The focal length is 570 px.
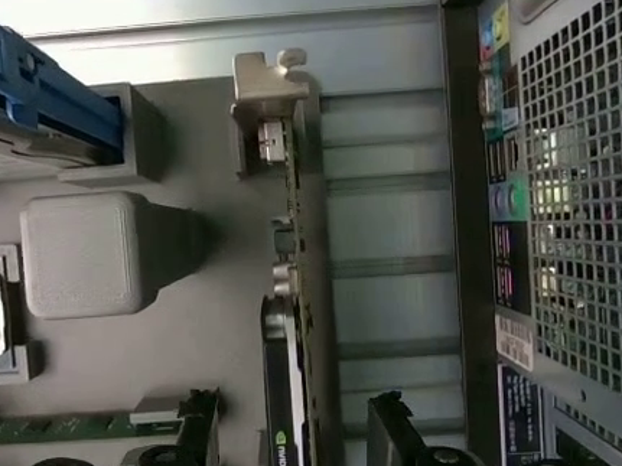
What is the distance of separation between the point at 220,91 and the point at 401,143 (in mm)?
90

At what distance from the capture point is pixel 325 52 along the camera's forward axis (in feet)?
0.90

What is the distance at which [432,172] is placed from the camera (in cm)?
27.7

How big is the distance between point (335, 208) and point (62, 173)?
0.13 meters

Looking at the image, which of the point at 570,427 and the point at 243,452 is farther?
the point at 243,452

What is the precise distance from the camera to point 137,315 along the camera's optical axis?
0.27m

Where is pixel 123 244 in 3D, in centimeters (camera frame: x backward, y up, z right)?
(-12.8, -0.3, -4.3)

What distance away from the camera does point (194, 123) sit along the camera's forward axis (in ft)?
0.88

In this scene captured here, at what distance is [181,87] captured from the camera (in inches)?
10.52

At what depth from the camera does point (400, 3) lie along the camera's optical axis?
0.28 metres

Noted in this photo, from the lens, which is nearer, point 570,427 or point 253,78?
point 253,78

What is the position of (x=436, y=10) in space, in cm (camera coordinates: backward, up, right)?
(-27.5, 10.5, 5.9)

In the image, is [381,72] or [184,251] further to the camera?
[381,72]

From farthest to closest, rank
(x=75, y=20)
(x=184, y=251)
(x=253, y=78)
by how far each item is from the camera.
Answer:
(x=75, y=20) → (x=184, y=251) → (x=253, y=78)

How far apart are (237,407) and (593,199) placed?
0.597ft

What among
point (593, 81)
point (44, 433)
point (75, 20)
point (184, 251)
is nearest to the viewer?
point (593, 81)

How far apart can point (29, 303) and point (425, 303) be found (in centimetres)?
19.3

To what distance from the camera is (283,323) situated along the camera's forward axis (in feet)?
0.64

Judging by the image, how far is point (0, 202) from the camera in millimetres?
264

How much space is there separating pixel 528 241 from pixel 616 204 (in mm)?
61

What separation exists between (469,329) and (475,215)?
0.05 meters

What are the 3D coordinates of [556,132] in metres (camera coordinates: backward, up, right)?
(-0.197, 0.034, 0.082)

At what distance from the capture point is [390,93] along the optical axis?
277 millimetres
